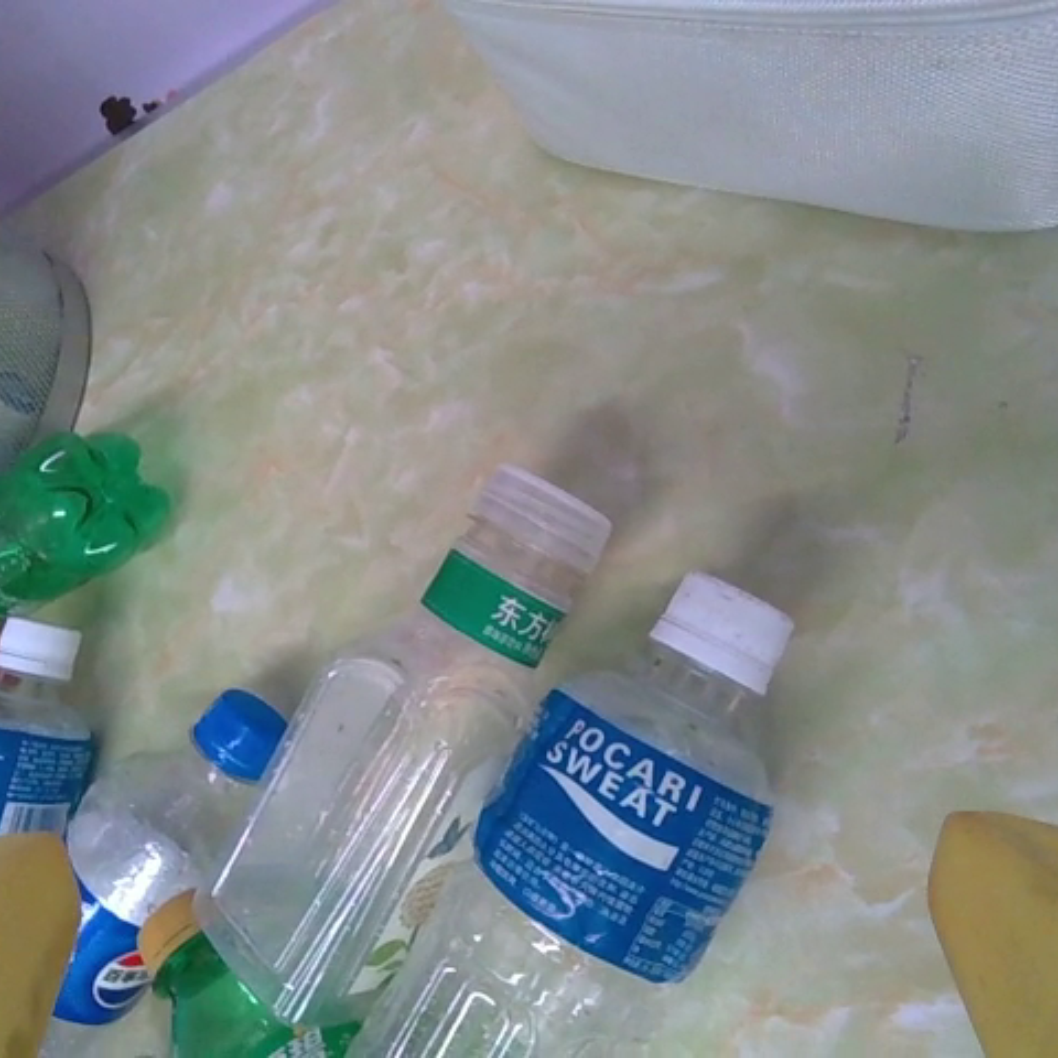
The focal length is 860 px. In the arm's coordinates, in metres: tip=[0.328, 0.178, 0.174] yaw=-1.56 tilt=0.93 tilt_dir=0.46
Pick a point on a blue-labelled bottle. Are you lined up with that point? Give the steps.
Blue-labelled bottle: at (622, 840)
Spot straight below the gripper: (817, 857)
Offset right in the image ≈ -0.027 m
Offset up in the image ≈ 0.004 m
Image right, in the arm's axes = (cos(yaw), sin(yaw)) = (cos(-1.56), sin(-1.56)) = (0.011, -1.000)
Image up, in the arm's axes = (-sin(yaw), cos(yaw)) = (1.000, 0.011)
Move = offset right · image right + offset up · image up = -0.027 · (0.011, -1.000) + 0.004 · (1.000, 0.011) = (0.004, 0.027) m
New position = tip + move = (0.328, 0.178) + (0.004, 0.027) = (0.332, 0.205) m
Length of the move = √(0.004² + 0.027²) = 0.027 m
Lined up (within 0.02 m)? 0.027 ≥ 0.02, so no
